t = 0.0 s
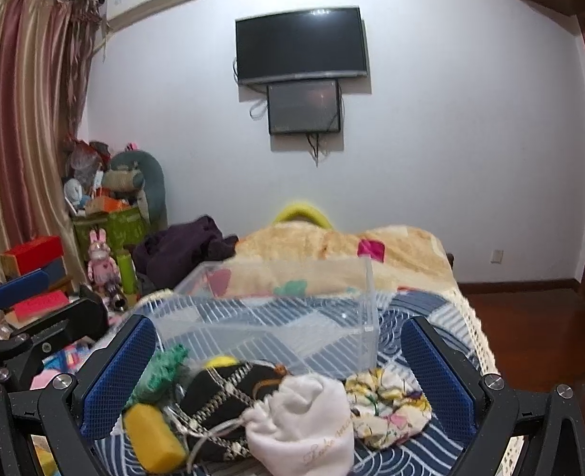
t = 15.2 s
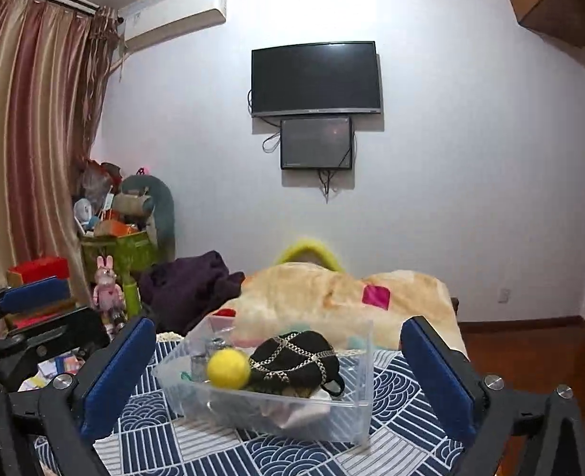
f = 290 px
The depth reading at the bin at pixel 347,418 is 0.25 m.
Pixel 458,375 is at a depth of 0.07 m.
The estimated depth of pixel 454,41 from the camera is 1.27 m.
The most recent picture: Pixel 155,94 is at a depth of 1.75 m.
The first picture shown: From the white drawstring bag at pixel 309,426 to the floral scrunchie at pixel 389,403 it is 0.09 m.
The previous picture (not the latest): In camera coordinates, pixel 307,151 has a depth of 1.62 m.
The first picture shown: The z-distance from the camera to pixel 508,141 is 1.34 m.
